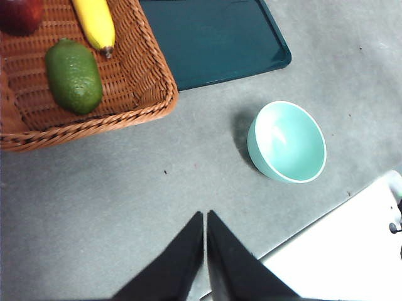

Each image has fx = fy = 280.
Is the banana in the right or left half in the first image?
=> Left
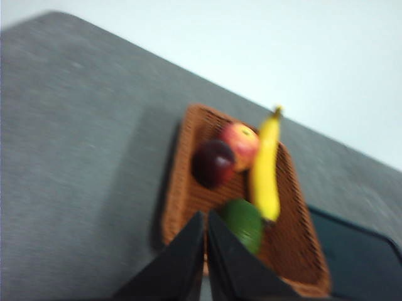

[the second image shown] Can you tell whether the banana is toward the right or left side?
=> Right
